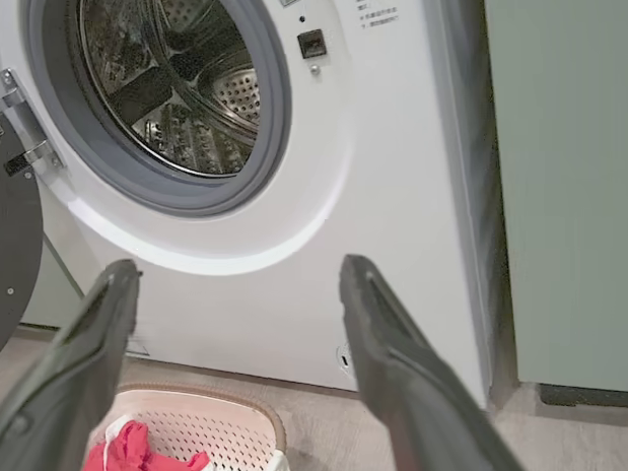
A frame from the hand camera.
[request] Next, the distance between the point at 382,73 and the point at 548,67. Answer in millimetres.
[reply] approx 118 millimetres
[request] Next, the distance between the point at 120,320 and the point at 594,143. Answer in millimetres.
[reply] approx 415 millimetres
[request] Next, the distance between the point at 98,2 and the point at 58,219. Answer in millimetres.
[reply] approx 315 millimetres
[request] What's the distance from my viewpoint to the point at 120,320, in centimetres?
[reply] The point at 120,320 sits about 8.6 centimetres away.
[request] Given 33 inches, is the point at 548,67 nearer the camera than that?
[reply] yep
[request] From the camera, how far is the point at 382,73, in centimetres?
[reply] Looks like 41.0 centimetres.
